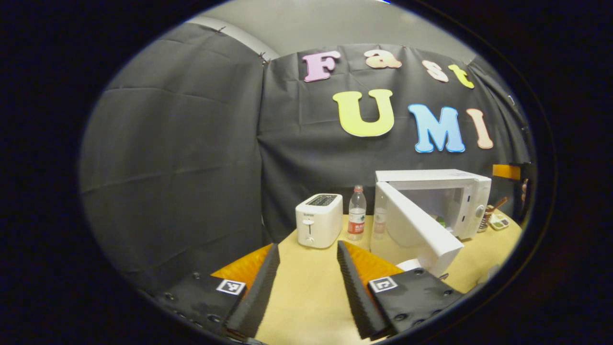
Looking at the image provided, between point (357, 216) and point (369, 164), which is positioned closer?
point (357, 216)

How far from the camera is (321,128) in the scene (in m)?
0.819

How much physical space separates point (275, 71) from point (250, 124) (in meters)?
0.618

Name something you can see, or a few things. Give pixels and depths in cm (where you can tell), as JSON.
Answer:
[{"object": "white toaster", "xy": [319, 220], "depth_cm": 47.4}, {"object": "microwave", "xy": [434, 189]}, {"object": "water bottle", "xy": [355, 219]}]

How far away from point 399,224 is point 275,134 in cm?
85.0

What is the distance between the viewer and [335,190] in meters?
0.822

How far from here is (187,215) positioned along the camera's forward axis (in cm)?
50.3

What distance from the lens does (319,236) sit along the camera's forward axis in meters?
0.481

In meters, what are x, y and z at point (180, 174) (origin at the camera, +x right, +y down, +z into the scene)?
(-0.547, -0.004, 0.498)

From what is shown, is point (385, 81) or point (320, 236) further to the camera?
point (385, 81)

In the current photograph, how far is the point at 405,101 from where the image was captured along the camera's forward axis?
662 millimetres

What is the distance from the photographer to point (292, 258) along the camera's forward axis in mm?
442

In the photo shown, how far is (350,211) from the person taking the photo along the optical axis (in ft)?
1.820

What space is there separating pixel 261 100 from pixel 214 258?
3.828ft

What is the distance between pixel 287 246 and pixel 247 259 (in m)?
0.486

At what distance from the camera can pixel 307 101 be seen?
2.845ft

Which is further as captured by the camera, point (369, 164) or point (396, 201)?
point (369, 164)

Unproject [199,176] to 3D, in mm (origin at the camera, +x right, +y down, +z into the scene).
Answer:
(-492, 8, 580)
